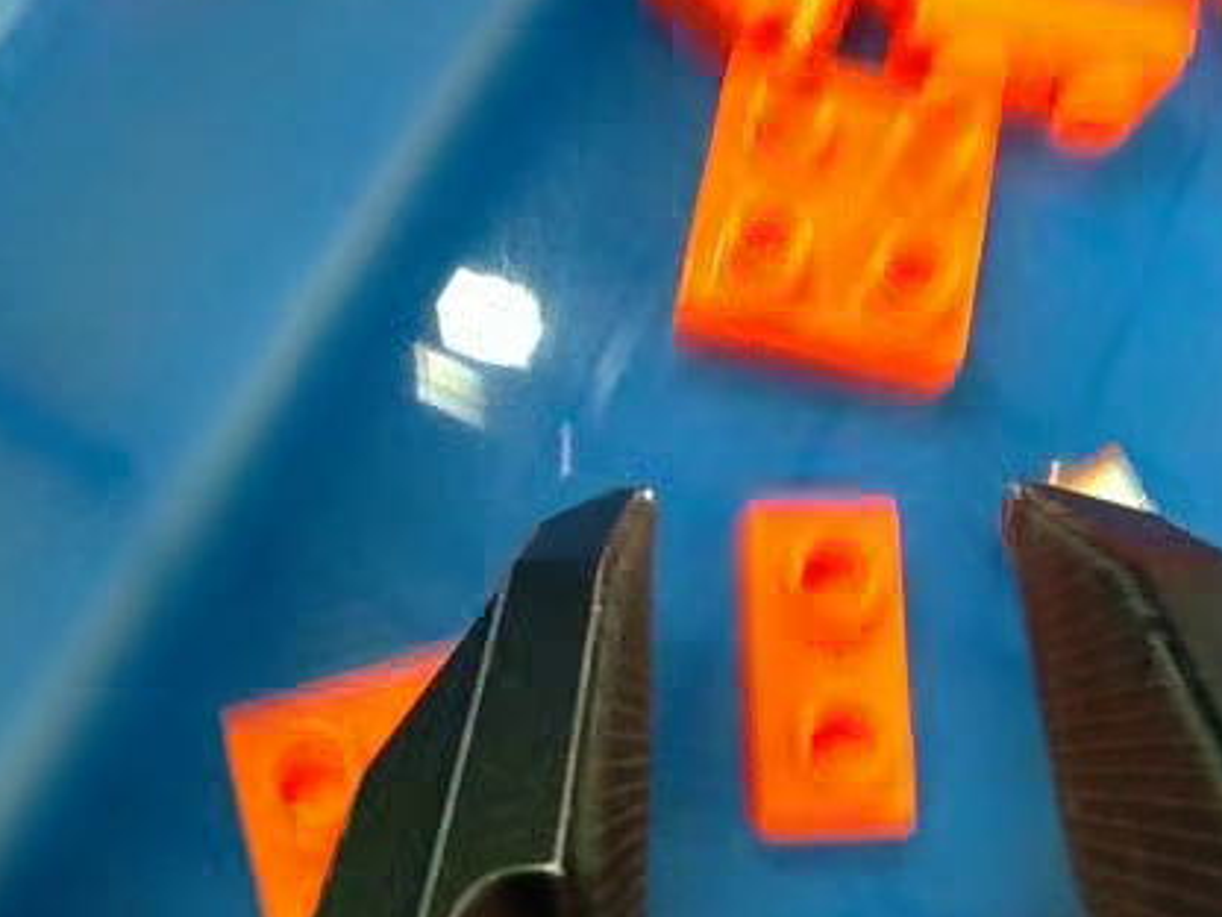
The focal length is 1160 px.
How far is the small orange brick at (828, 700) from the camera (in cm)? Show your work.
Actual size ≈ 3.4 cm
Edges: (818, 497), (835, 837)
Apparent size = √((835 - 818)² + (837 - 497)²) = 340 px
Distance from the camera = focal length · actual size / apparent size = 1160 · 3.4 / 340 = 11.6 cm
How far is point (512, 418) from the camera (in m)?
0.13
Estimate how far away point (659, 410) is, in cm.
13.1
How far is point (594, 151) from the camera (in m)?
0.14
